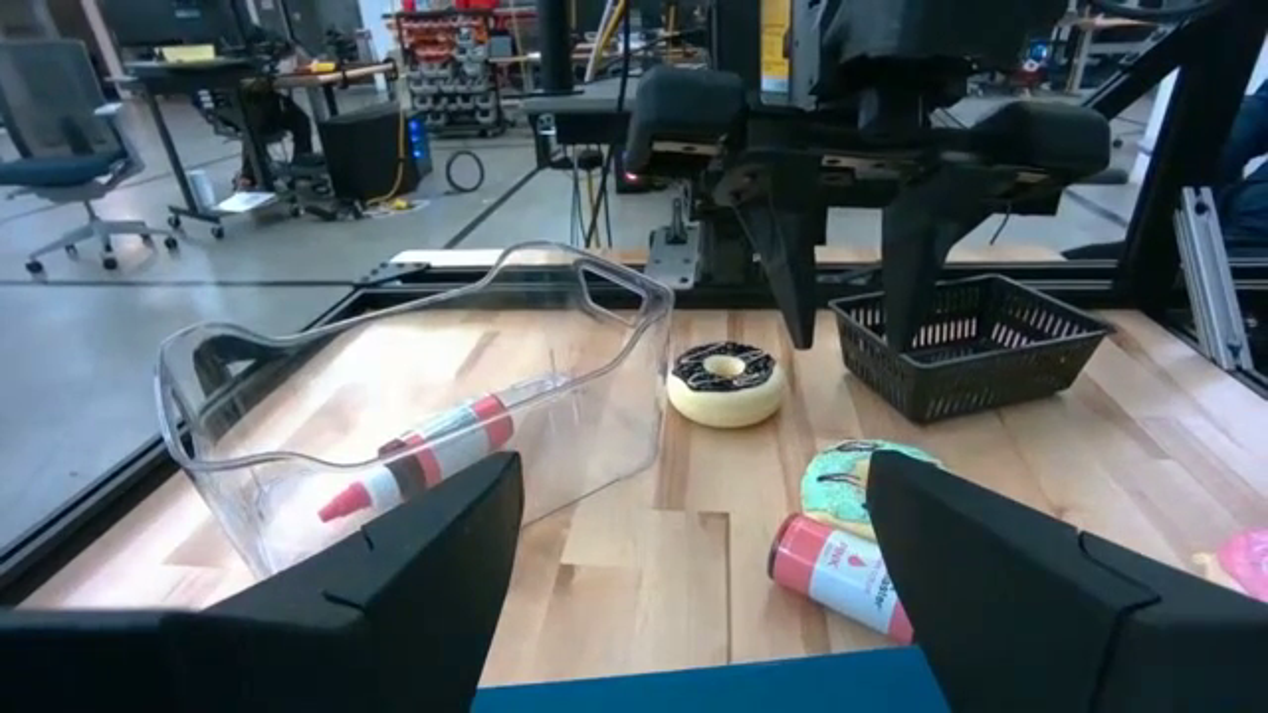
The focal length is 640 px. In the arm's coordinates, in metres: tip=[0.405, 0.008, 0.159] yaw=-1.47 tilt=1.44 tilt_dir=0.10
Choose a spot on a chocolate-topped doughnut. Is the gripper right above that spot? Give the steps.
Chocolate-topped doughnut: pixel (724, 383)
Where the gripper would land: below the image
Error right in the image ≈ 0.040 m
Error up in the image ≈ 0.288 m
Image right, in the arm's axes = (cos(yaw), sin(yaw)) = (cos(-1.47), sin(-1.47)) = (0.101, -0.995)
Image up, in the arm's axes = (-sin(yaw), cos(yaw)) = (0.995, 0.101)
Move = error right · image right + error up · image up = 0.040 · (0.101, -0.995) + 0.288 · (0.995, 0.101) = (0.291, -0.011) m
New position = tip + move = (0.405, 0.008) + (0.291, -0.011) = (0.696, -0.003) m
Distance to move = √(0.291² + (-0.011)²) = 0.291 m
Lined up (within 0.02 m)? 0.291 ≥ 0.02, so no
